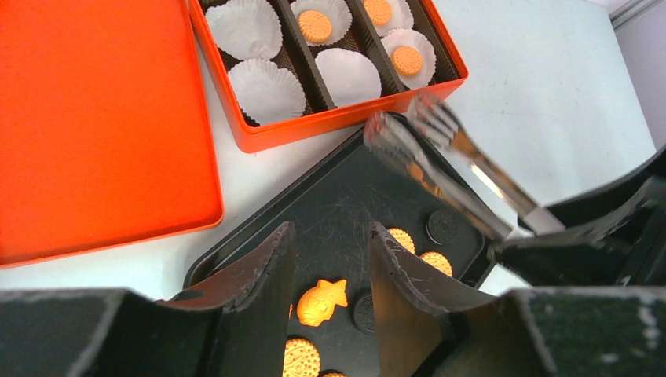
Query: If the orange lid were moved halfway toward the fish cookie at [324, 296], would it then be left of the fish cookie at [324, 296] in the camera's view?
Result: Yes.
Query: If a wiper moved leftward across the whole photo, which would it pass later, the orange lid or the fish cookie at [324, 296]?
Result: The orange lid.
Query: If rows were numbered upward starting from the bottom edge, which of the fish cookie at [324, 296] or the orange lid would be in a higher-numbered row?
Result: The orange lid.
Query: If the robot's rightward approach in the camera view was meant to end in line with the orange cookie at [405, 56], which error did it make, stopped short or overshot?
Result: Stopped short.
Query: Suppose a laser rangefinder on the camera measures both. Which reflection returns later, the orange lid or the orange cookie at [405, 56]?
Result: The orange cookie.
